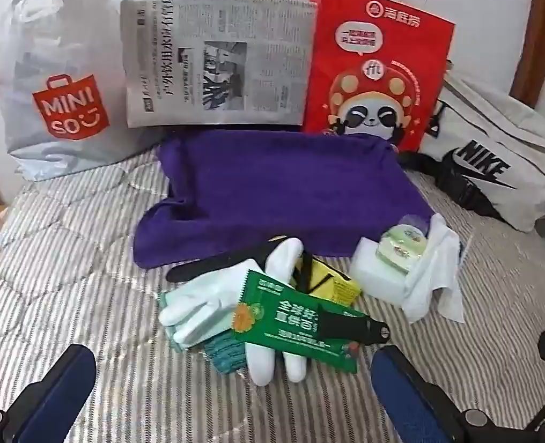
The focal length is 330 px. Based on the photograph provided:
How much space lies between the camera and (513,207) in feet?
1.53

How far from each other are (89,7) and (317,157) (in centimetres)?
38.6

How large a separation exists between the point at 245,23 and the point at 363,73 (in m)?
0.19

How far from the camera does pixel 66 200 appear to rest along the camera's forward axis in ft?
1.25

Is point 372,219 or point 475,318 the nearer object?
point 475,318

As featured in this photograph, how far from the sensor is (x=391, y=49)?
440 millimetres

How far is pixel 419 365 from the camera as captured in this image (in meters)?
0.27

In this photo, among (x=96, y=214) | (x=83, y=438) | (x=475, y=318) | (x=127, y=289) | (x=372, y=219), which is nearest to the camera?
(x=83, y=438)

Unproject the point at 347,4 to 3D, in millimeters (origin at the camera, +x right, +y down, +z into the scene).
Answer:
(116, -313, 391)

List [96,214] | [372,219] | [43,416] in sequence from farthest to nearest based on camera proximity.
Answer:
[372,219]
[96,214]
[43,416]

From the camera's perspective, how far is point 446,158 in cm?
51.9

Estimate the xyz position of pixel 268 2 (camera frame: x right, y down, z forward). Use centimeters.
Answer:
(0.4, -30.6, 38.6)

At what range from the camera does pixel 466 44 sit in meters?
0.54

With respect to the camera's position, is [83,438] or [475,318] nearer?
[83,438]

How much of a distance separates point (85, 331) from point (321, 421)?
222 mm

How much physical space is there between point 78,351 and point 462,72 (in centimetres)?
62.8

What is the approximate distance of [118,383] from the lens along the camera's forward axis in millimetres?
223

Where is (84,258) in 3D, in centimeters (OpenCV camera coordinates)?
(-20.5, 3.8, 31.7)

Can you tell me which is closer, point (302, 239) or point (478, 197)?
point (302, 239)

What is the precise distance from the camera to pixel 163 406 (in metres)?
0.22

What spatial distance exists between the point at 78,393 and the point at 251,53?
1.501 feet

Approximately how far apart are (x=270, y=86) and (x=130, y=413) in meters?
0.45

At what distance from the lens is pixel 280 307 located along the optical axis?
0.25 meters
